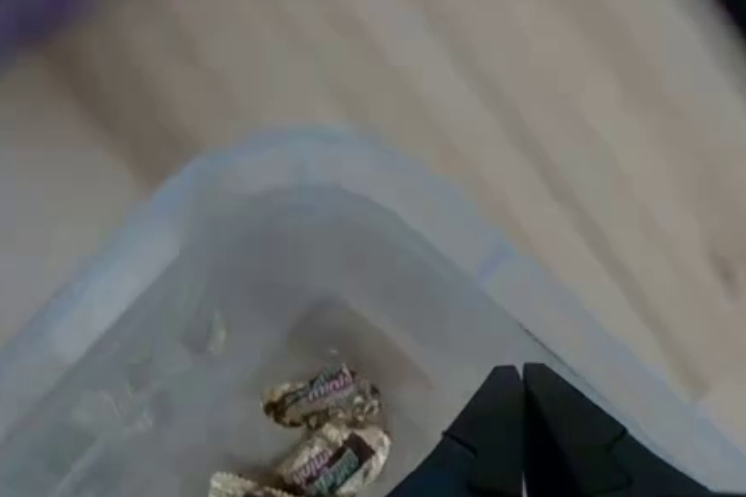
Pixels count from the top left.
How broad is the small gold foil-wrapped candy at pixel (335, 396)? No need to be exact.
Answer:
2 cm.
